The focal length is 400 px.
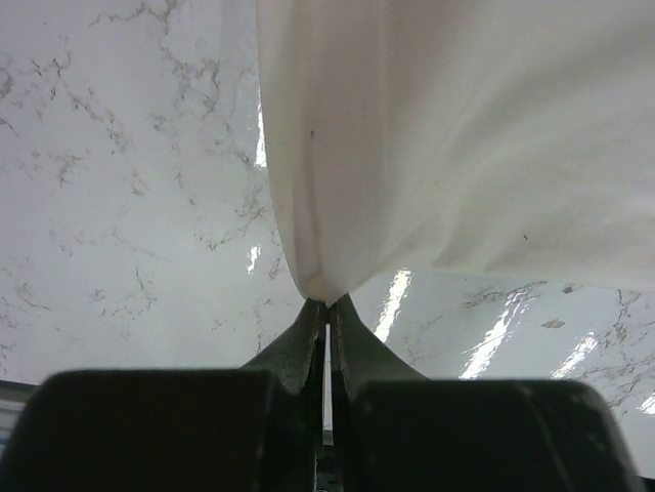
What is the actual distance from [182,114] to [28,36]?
0.177 ft

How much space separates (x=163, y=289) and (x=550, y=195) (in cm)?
18.4

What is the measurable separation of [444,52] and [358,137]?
0.131 feet

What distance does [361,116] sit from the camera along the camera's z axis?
0.471 ft

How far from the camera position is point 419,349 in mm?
222

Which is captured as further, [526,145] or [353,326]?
[526,145]

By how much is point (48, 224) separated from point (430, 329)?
0.634ft

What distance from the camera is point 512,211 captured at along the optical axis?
0.16 meters

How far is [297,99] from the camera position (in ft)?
0.46

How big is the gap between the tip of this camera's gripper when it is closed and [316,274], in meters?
0.03

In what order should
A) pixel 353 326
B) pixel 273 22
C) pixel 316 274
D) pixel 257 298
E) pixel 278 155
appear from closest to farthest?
pixel 353 326, pixel 273 22, pixel 278 155, pixel 316 274, pixel 257 298

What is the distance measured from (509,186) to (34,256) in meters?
0.22

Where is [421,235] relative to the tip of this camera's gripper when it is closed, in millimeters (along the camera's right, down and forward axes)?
(39, -24, 22)

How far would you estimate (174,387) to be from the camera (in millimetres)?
33

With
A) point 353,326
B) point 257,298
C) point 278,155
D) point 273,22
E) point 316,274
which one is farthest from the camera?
point 257,298

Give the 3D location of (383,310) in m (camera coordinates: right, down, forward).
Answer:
(0.025, 0.032, 0.205)

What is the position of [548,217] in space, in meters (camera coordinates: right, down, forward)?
(0.086, -0.012, 0.159)

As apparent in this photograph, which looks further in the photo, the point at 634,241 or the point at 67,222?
the point at 67,222

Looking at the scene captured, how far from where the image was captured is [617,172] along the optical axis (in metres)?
0.15

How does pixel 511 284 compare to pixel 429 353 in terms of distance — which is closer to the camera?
pixel 511 284

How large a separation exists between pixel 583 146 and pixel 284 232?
120 mm

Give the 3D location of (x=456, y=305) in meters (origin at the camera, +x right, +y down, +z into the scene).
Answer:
(0.062, 0.029, 0.201)

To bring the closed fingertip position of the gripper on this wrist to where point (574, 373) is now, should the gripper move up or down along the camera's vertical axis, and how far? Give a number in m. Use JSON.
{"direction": "down", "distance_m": 0.054}

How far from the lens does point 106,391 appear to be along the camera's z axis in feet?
0.11

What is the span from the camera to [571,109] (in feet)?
0.45

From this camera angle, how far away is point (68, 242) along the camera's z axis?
190mm

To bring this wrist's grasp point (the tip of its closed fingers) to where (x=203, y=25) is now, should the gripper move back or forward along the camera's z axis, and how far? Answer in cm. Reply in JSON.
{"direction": "back", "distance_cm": 1.9}
